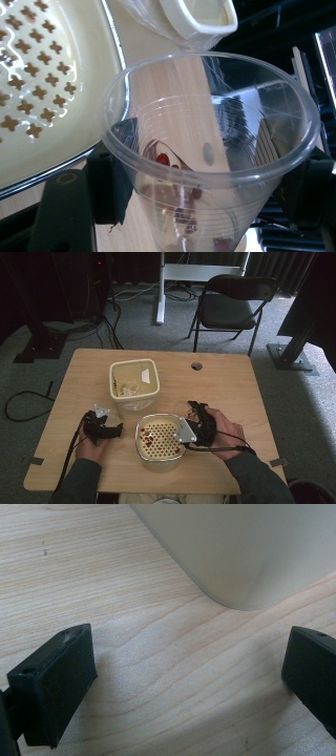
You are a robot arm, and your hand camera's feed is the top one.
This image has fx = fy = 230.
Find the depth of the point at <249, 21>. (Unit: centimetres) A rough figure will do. 143 cm
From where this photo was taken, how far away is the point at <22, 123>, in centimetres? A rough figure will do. 12 cm
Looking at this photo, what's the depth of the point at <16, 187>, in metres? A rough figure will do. 0.08 m
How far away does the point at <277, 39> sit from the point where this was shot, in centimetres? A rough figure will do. 185 cm
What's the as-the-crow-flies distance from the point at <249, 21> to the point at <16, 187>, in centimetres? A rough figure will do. 162 cm
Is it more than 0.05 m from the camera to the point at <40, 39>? yes
